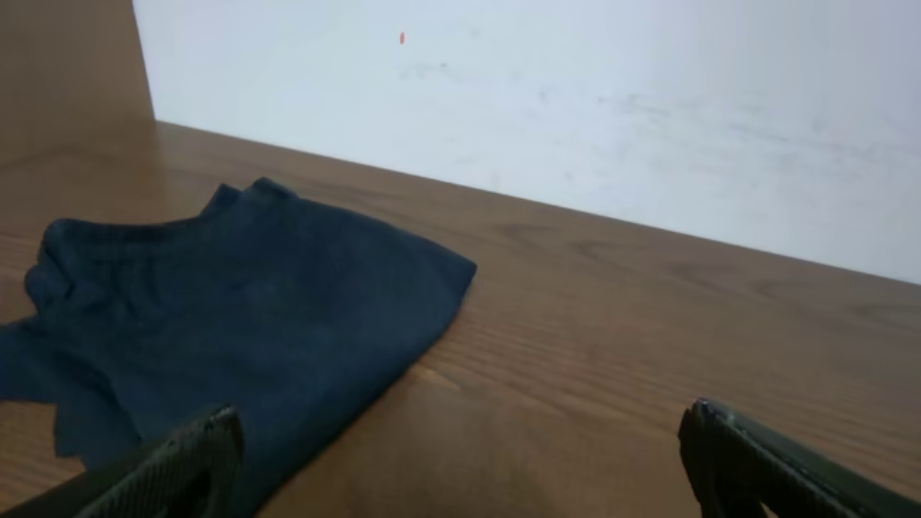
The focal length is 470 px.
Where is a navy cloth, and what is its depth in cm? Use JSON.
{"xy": [264, 307], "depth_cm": 31.1}
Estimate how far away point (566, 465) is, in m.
0.286
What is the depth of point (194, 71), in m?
0.611
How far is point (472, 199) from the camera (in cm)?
59.2
